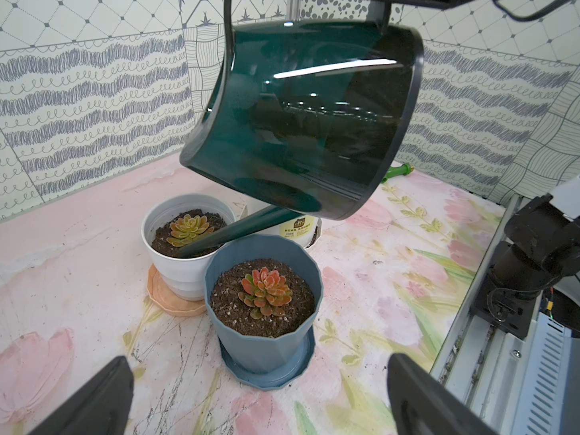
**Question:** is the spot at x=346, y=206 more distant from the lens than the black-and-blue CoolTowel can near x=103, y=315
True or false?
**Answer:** There isn't a black-and-blue CoolTowel can in this view.

**Question:** Would you say the spot at x=418, y=379 sits under 17 centimetres away from the camera? True or false?
**Answer:** True.

**Question:** Locate a watering can with one point.
**Answer:** x=300, y=117

